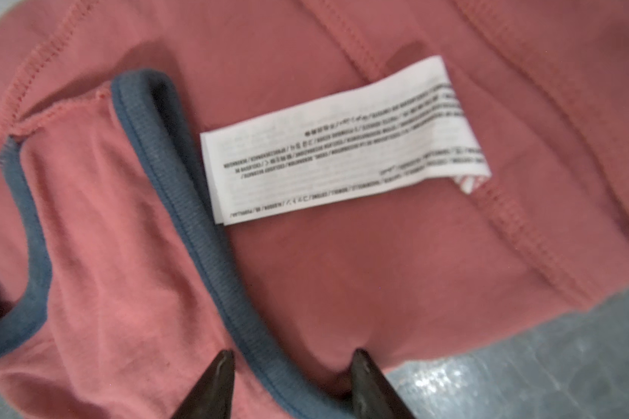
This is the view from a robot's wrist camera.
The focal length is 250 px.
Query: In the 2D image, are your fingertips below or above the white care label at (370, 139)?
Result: below
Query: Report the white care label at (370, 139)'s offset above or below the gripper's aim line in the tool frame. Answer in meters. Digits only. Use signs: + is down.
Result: -0.072
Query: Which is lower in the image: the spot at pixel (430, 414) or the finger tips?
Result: the spot at pixel (430, 414)
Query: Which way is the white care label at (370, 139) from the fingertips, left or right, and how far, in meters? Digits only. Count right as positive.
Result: 0.022
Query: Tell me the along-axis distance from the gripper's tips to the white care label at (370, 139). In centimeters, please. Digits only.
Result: 2.0
